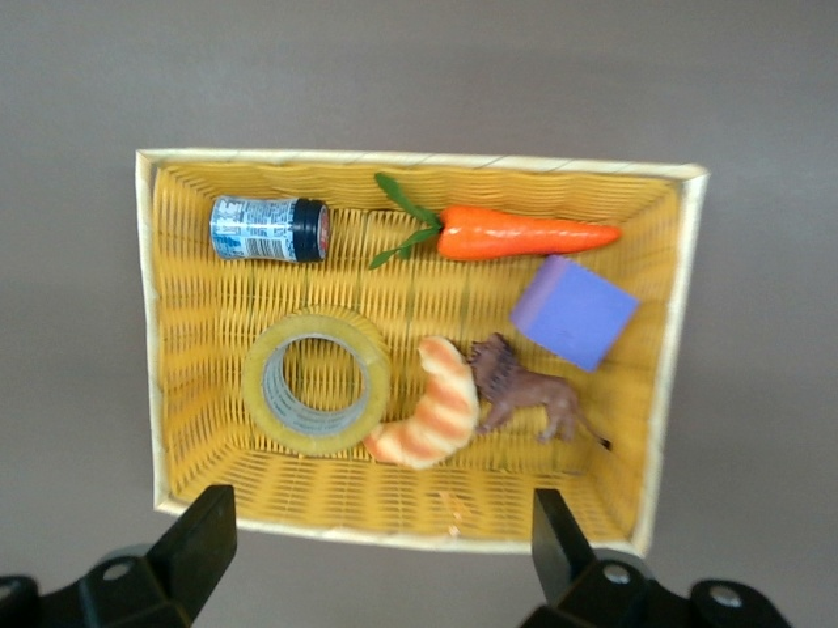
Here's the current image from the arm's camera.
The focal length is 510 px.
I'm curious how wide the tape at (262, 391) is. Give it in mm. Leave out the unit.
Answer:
112
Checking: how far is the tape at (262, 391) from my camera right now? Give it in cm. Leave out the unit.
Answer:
38.1
